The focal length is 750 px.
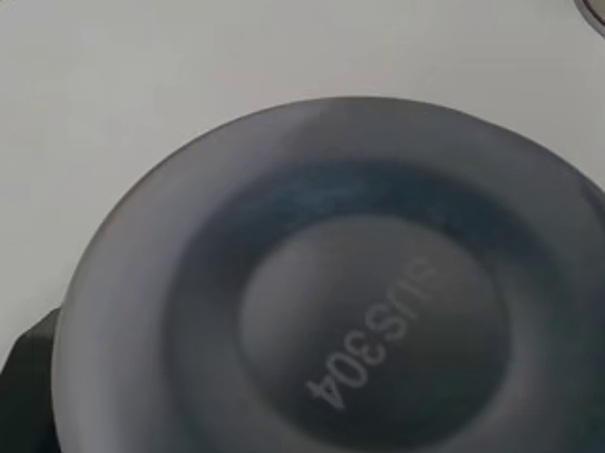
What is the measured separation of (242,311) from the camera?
2.44 inches

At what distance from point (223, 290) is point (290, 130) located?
0.017 meters

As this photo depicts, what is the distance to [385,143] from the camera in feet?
0.229

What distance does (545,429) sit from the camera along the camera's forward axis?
59 mm

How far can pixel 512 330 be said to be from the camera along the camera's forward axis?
6.2 centimetres

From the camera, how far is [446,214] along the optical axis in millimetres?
67

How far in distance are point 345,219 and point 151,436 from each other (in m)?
0.025

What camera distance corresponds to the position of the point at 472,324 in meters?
0.062

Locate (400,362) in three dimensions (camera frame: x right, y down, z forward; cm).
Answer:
(0.8, 1.1, 6.1)

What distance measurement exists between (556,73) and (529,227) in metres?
0.143

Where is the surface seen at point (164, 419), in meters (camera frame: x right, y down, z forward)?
(-0.011, 0.015, 0.057)

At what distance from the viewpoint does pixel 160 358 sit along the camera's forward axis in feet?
0.194

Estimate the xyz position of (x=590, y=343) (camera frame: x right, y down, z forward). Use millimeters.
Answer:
(24, 10, 62)

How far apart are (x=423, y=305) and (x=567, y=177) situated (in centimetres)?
1.9

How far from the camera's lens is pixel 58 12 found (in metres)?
0.208

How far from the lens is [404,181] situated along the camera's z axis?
6.8 centimetres

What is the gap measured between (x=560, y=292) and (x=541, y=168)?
0.040 feet

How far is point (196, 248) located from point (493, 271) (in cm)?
2.5
